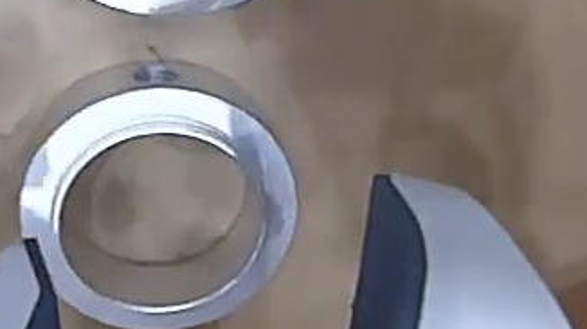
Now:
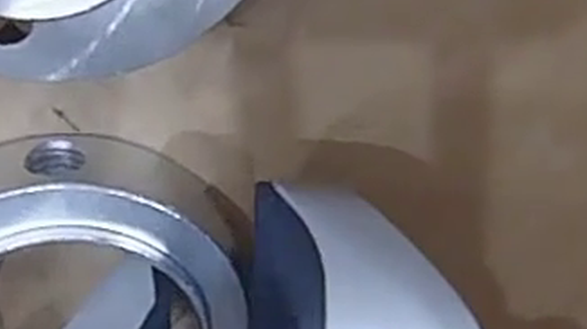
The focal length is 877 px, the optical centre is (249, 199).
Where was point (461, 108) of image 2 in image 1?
[446, 62]
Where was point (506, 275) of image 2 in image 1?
hidden
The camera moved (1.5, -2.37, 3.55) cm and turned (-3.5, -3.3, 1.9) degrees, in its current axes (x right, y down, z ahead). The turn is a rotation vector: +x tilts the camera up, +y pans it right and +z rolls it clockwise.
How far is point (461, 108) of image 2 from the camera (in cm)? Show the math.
In image 1: (446, 62)
Lens distortion: small
With the camera's turn undone = (446, 62) rotated by (3.5, 3.3, -1.9) degrees = (497, -3)
Disparity in y = -3 - 108 = -111 px
Pixels from centre = -3 - 199 = -202 px
Depth = (focal length * move down - pixels from centre * move ahead) / disparity = (877 * (-2.37) - (-202) * 3.55) / (-111) = (-2078.49 - (-717.1)) / (-111) = -1361.39 / (-111) = 12.3 cm
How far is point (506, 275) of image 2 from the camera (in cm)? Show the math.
In image 1: hidden, so can't triangulate
Estimated depth ≈ 14.1 cm
